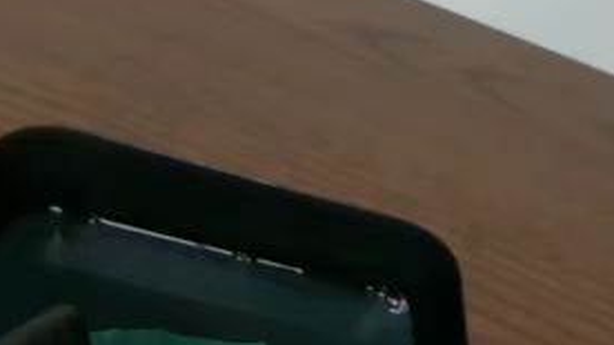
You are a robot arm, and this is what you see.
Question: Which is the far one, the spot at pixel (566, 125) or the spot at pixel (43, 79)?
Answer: The spot at pixel (566, 125)

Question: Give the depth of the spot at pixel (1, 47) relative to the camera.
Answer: 391 mm

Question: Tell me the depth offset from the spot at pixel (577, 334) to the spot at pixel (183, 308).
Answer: -54 mm

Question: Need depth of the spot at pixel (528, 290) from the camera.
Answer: 363 mm

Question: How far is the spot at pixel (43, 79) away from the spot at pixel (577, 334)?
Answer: 296 mm

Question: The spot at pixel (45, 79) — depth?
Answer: 382 mm

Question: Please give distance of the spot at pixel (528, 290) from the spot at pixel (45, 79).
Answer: 268 mm

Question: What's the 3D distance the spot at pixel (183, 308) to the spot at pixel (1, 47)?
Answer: 189 mm

